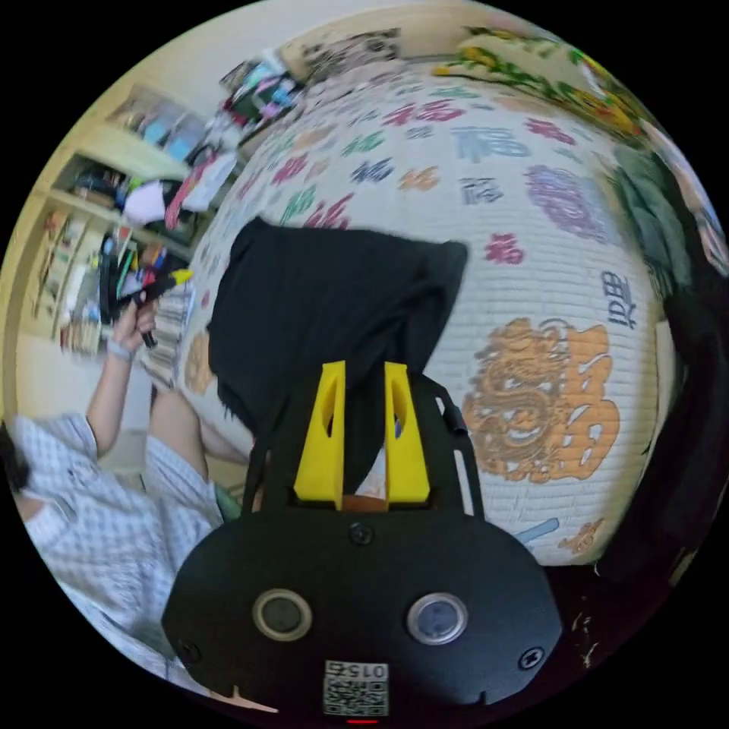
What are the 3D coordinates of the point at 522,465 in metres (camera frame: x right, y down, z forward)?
(0.144, 0.087, 0.152)

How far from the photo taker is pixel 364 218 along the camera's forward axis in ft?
0.847

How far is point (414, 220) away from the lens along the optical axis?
0.227 m

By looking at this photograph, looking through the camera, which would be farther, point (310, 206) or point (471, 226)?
point (310, 206)

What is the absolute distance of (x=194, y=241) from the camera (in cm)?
143.9

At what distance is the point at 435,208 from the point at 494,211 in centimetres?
7.5

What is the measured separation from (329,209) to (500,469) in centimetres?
42.4

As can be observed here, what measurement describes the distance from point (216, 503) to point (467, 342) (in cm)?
53.2

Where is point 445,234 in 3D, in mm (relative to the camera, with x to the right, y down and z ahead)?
(94, -158, 209)

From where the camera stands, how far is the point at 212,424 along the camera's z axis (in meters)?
0.384

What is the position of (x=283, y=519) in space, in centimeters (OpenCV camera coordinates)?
(-2.2, 4.0, 4.6)

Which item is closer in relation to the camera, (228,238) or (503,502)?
(503,502)

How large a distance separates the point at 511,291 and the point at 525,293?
15 mm

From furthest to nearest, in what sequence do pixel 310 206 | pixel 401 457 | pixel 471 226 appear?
pixel 310 206
pixel 471 226
pixel 401 457

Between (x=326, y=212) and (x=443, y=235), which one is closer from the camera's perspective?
(x=443, y=235)

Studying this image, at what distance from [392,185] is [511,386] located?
316mm

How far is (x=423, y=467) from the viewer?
6.5cm

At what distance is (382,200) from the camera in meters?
0.250

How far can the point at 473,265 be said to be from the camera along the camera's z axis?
0.193 meters

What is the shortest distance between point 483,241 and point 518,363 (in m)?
0.138

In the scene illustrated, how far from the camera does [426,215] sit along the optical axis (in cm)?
22.1

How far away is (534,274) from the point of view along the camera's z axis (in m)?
0.163

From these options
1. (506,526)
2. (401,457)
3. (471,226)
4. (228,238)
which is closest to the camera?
(401,457)
